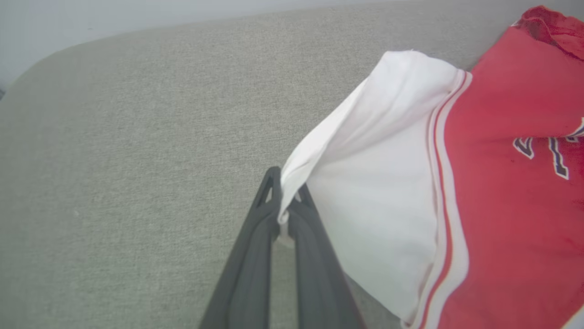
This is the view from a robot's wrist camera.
As for the white sleeve at [378, 183] and the spot at pixel [227, 167], the farther away is the spot at pixel [227, 167].
